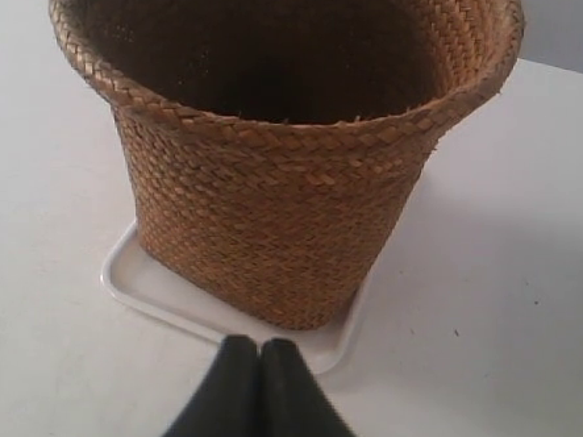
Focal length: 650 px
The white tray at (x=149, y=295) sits 495 mm from the camera.
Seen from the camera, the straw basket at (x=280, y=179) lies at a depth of 327 mm.
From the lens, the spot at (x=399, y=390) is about 463 mm away.
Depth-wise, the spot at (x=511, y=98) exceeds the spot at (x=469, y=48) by 312 mm.
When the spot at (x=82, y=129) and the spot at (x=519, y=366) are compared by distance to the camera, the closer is the spot at (x=519, y=366).
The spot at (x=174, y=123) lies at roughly 287 mm from the camera.
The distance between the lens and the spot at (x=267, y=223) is 368 mm.
